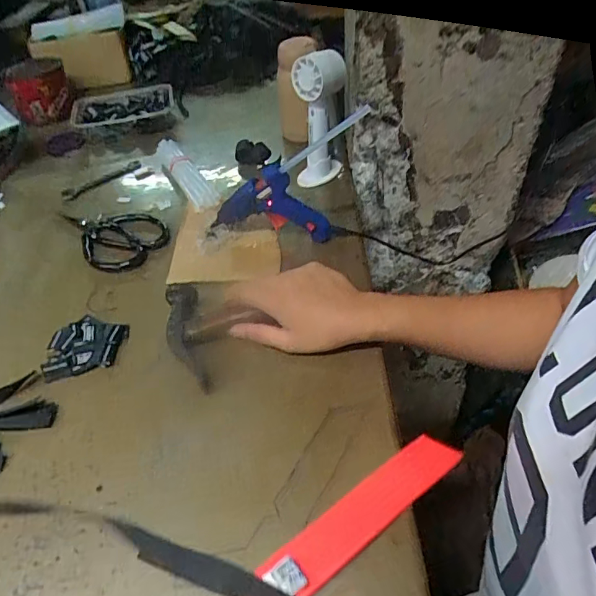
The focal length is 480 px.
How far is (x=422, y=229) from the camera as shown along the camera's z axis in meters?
0.656

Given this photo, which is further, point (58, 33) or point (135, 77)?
point (135, 77)

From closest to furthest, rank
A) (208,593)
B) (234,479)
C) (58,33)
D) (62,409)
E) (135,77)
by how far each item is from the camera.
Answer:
1. (208,593)
2. (234,479)
3. (62,409)
4. (58,33)
5. (135,77)

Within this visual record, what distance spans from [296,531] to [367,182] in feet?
1.618

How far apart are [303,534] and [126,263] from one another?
384 millimetres

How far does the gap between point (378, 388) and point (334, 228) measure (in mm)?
226

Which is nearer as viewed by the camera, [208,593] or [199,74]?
[208,593]

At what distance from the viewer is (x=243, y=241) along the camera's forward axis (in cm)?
59.2

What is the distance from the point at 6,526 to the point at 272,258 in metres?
0.354

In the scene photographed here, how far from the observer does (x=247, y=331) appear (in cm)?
46.6

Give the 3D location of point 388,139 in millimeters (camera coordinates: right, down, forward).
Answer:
(110, -192, 576)

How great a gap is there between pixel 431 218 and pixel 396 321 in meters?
0.255

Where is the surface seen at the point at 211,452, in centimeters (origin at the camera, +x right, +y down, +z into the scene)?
(-7.2, 12.8, 39.5)

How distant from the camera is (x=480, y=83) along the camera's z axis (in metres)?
0.516

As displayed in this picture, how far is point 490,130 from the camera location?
1.814ft

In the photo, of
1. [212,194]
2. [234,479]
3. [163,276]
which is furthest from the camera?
[212,194]

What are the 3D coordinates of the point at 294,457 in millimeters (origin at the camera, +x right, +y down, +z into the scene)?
(-3, 130, 387)

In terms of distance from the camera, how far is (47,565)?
34.0cm

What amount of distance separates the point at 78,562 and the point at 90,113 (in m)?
0.821

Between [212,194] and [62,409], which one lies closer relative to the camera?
[62,409]

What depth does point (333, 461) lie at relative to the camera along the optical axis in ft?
1.251

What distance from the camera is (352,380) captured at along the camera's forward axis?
428 mm

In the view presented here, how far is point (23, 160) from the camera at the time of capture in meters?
0.730
